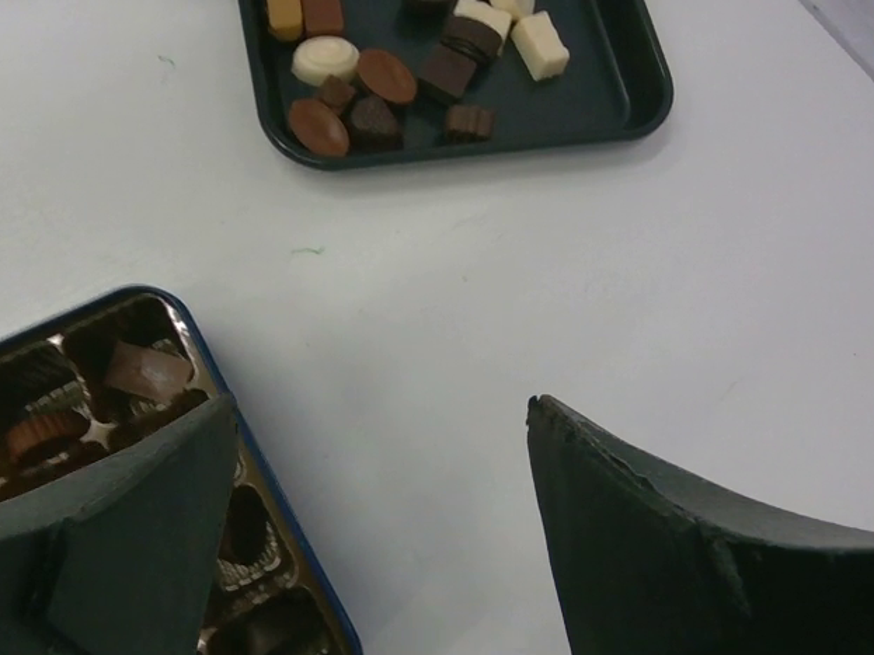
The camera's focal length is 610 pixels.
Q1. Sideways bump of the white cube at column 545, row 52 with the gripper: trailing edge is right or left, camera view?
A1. left

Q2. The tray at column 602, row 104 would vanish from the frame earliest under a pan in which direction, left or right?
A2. left

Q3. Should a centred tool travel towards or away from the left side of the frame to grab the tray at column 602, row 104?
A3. away from

